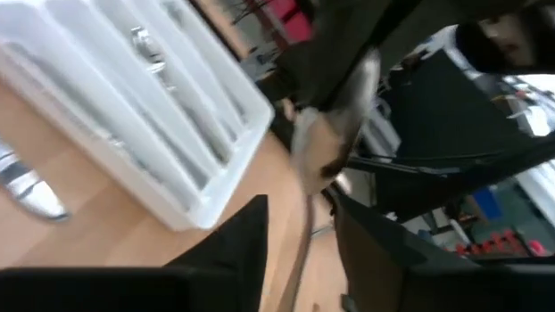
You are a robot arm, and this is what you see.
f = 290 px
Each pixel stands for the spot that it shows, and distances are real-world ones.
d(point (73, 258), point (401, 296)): 25.6 centimeters
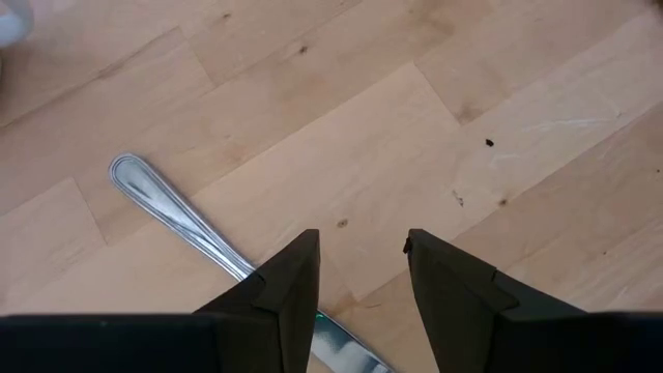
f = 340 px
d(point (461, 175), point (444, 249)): 9.9 centimeters
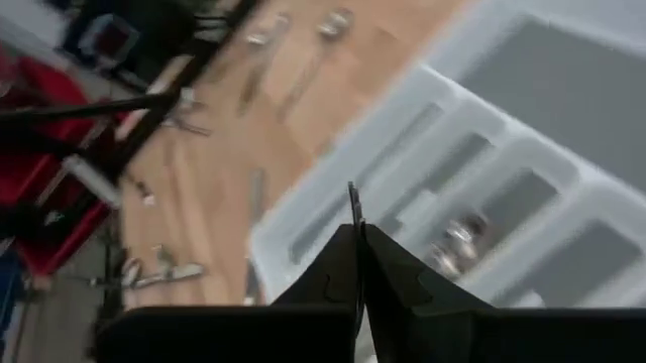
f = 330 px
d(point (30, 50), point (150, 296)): 179.8 centimeters
